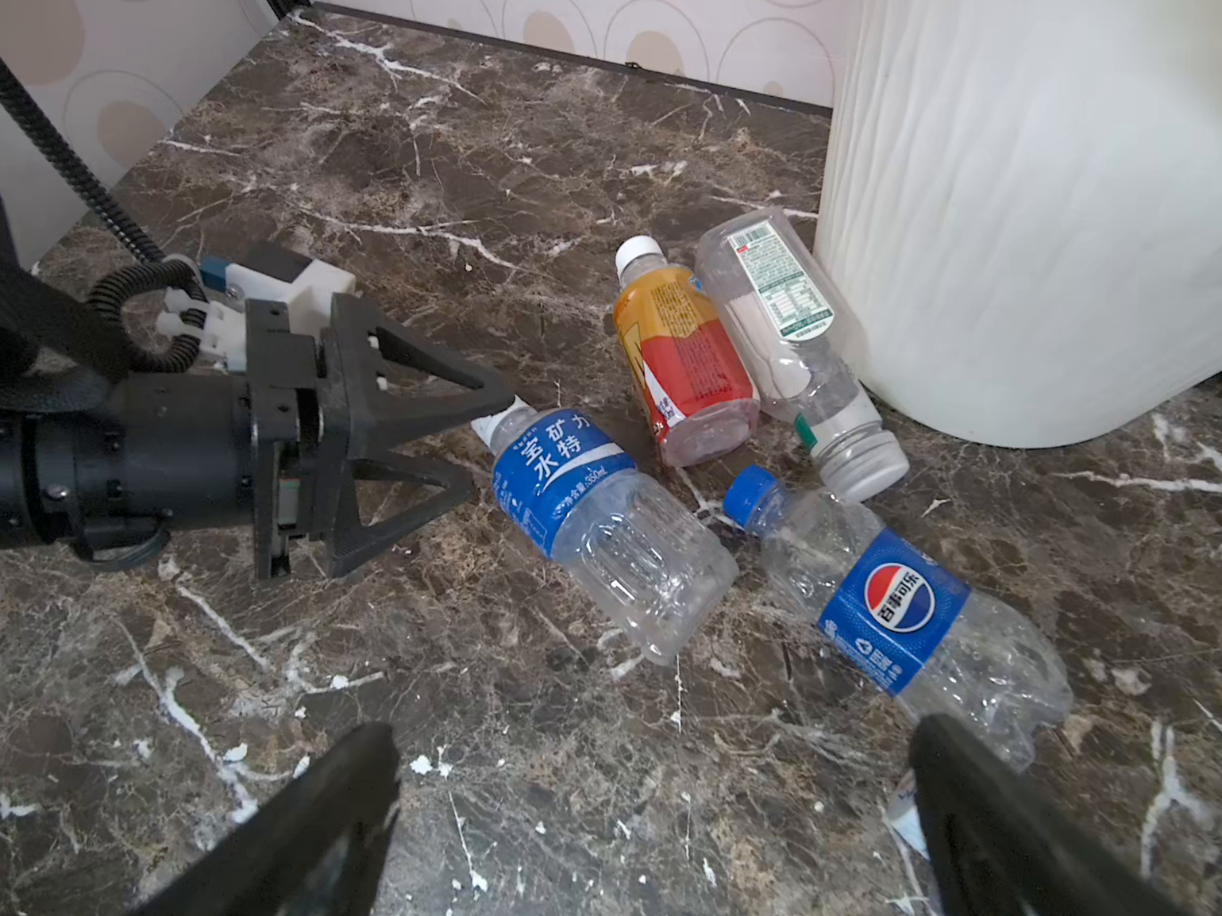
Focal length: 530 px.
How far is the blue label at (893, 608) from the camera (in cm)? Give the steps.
Real span ≈ 5.2 cm
Endpoints: (855, 663), (929, 558)
Span in pixels = √((929 − 855)² + (663 − 558)²) = 128 px
Distance = focal length × real span / span in pixels = 530 × 5.2 / 128 = 21.5 cm
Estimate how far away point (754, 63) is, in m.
0.452
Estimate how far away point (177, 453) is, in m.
0.183
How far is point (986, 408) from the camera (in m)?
0.270
